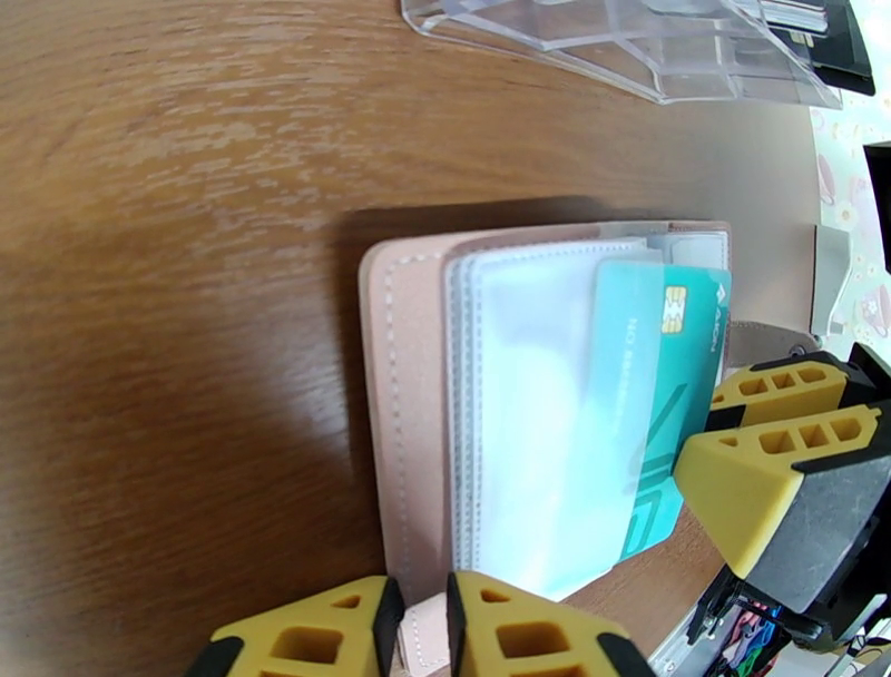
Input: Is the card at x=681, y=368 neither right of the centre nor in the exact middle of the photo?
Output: no
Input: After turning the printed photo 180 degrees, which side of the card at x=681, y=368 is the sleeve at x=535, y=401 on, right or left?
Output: right
